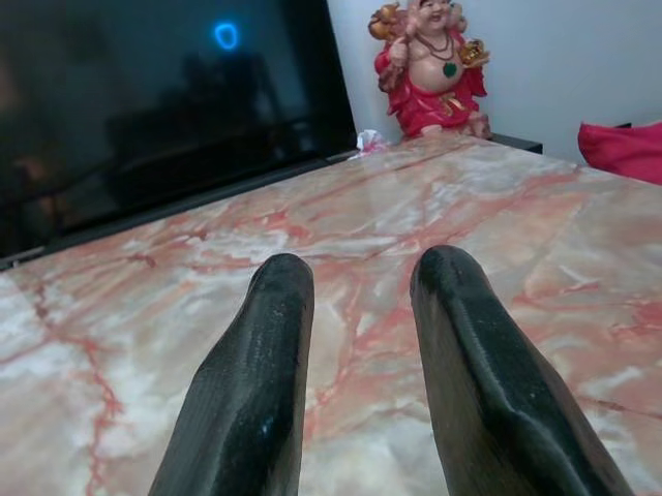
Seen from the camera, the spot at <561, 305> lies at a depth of 0.300m.
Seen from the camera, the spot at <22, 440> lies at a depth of 0.317m.
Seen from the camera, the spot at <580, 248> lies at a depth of 0.357m.
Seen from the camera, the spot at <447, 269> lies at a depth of 0.090m.
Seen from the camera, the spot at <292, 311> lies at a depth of 0.076m.
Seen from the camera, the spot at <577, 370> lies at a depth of 0.248m.
